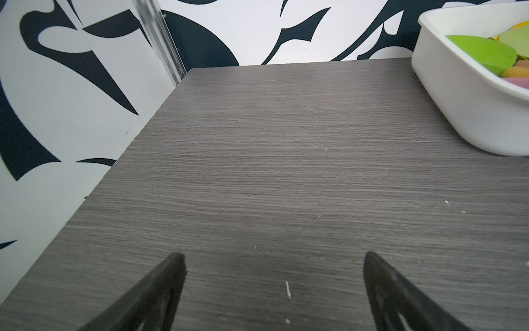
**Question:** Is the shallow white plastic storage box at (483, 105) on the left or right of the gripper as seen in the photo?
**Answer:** Right.

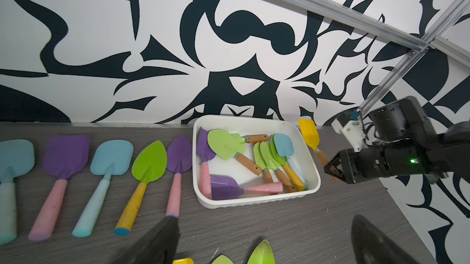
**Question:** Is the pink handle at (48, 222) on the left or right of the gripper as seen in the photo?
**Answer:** Left.

